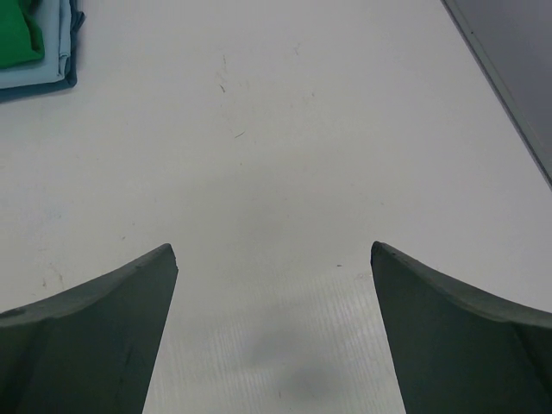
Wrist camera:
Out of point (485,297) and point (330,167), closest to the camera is point (485,297).
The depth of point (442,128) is 0.36 meters.
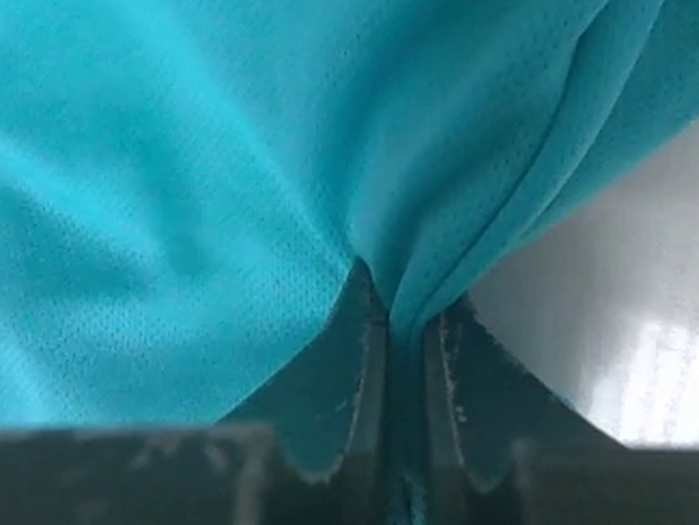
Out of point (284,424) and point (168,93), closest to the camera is point (284,424).
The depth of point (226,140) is 0.15 meters.
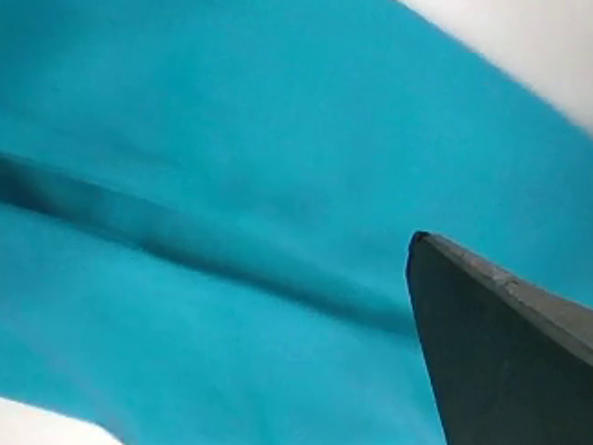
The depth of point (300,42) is 0.27 meters.
